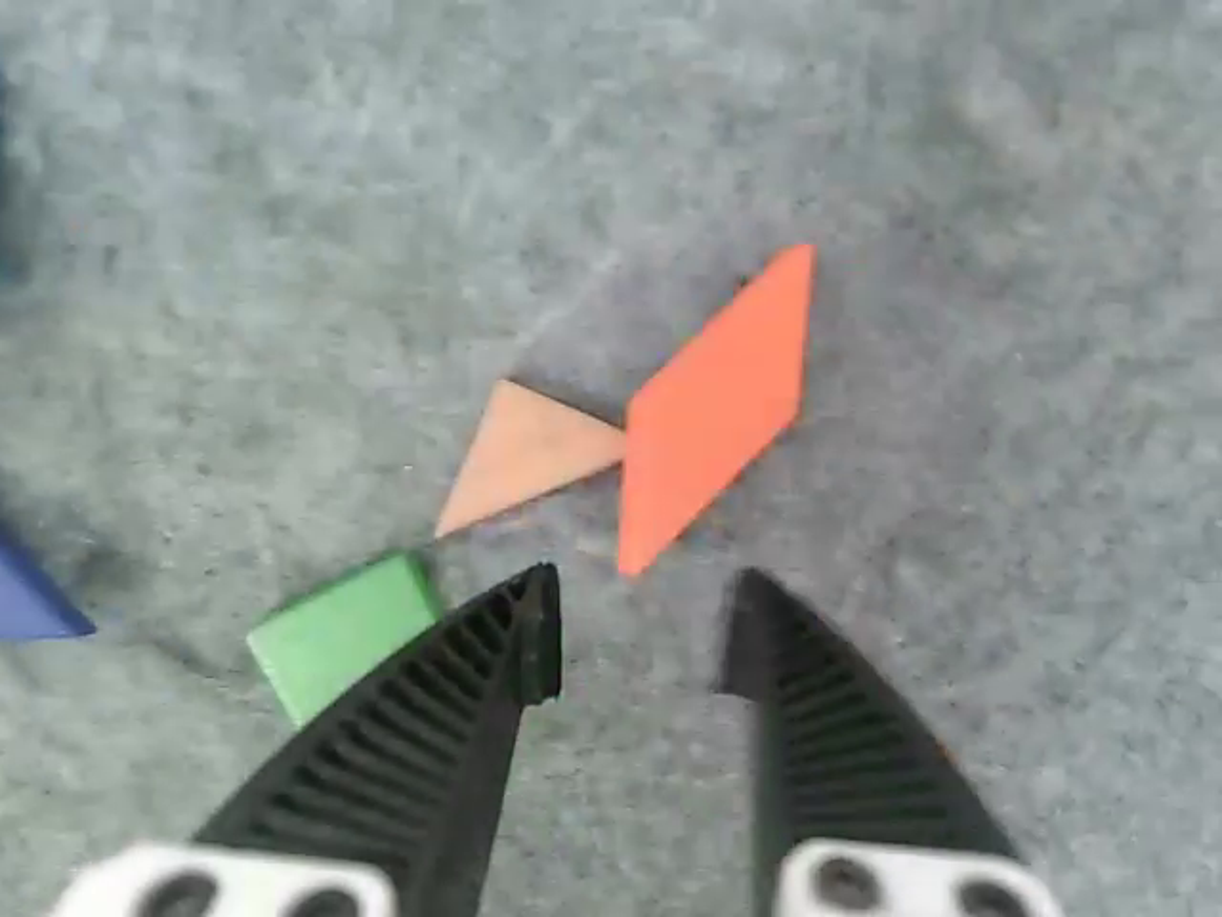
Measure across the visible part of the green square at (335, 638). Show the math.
Actual size ~ 3.7 cm
Edge pixels: (268, 680), (430, 582)
Size in the image = sqrt((430 - 268)**2 + (680 - 582)**2) = 189 px
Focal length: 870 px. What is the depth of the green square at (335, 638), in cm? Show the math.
Distance from the camera = focal length * actual size / size in the image = 870 * 3.7 / 189 = 17.0 cm
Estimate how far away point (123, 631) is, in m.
0.180
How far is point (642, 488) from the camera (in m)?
0.177
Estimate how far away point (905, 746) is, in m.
0.092
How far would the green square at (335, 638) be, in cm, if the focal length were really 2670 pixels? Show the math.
Distance from the camera = focal length * actual size / size in the image = 2670 * 3.7 / 189 = 52.3 cm
